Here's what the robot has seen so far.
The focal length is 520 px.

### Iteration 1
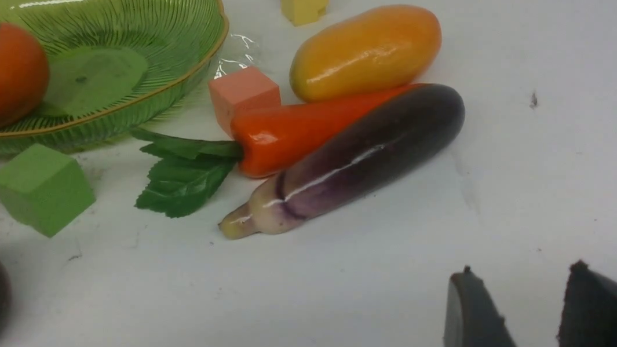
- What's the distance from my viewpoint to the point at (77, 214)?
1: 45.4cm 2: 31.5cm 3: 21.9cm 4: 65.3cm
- 2

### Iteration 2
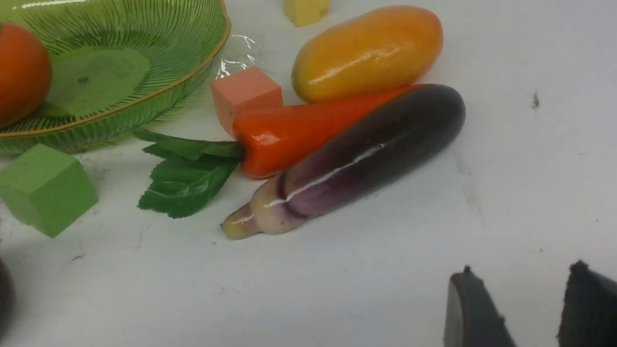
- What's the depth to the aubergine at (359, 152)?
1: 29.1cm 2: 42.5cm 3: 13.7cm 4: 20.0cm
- 1

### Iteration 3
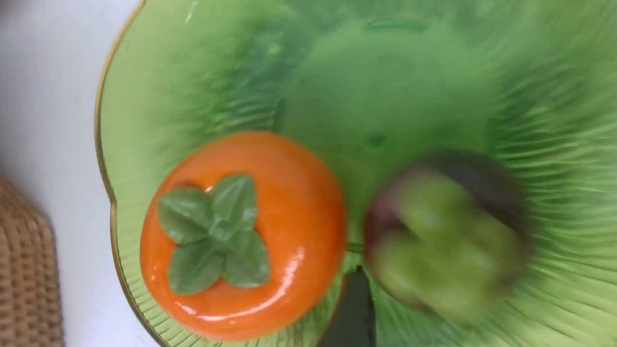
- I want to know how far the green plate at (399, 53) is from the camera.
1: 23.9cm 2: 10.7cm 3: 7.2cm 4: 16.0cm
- 1
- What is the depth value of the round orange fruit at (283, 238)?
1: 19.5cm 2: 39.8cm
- 1
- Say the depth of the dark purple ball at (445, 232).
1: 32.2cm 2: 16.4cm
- 2
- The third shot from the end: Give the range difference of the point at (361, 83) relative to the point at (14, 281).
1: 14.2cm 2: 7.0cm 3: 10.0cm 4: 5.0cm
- 2
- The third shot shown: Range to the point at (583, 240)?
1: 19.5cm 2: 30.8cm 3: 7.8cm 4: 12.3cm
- 1
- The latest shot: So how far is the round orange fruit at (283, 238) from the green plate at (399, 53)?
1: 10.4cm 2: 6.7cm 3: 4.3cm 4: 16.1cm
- 1
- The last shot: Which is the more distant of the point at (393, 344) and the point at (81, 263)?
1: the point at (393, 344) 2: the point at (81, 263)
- 2
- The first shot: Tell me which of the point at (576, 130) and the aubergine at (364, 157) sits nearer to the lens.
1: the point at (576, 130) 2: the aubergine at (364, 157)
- 2
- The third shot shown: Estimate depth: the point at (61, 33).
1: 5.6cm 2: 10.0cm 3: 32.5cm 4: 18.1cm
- 3
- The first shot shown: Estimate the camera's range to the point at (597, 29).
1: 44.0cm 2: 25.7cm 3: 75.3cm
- 1
